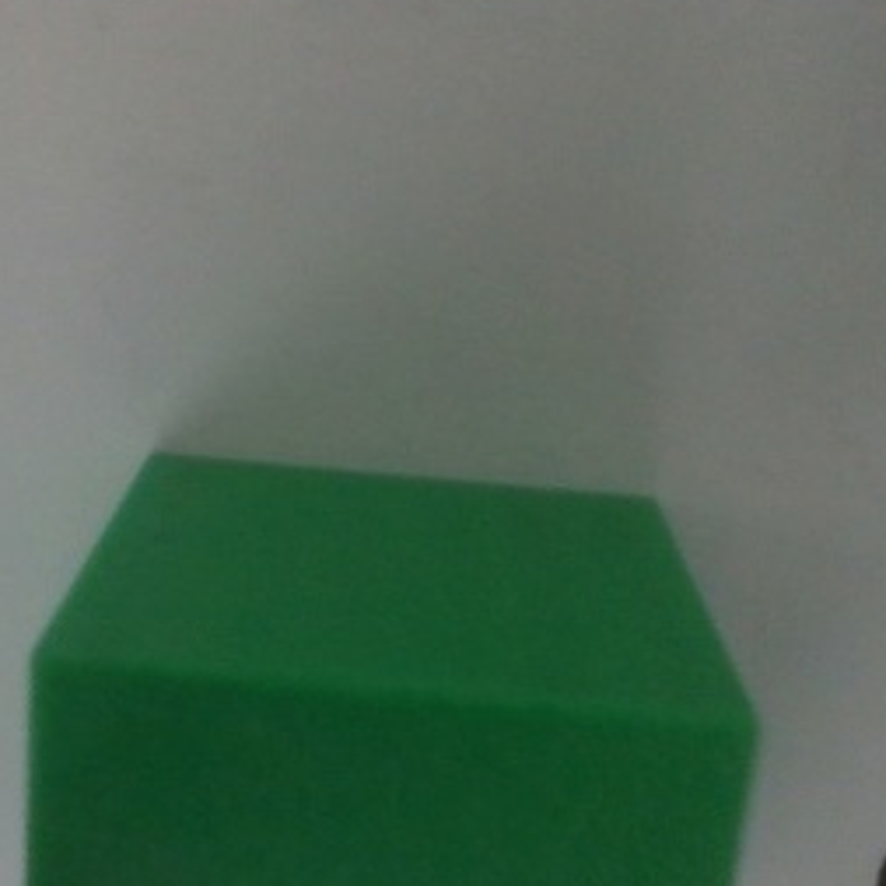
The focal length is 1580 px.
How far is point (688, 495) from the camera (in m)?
0.154
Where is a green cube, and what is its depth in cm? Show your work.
Location: (393, 719)
Opposite edges: (32, 829), (733, 846)
Size in pixels = sqrt((733 - 32)^2 + (846 - 829)^2) = 701 px
True size: about 5.0 cm
Depth = focal length * true size / size in pixels = 1580 * 5.0 / 701 = 11.3 cm
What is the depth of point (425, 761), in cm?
10.8
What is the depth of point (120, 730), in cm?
10.8
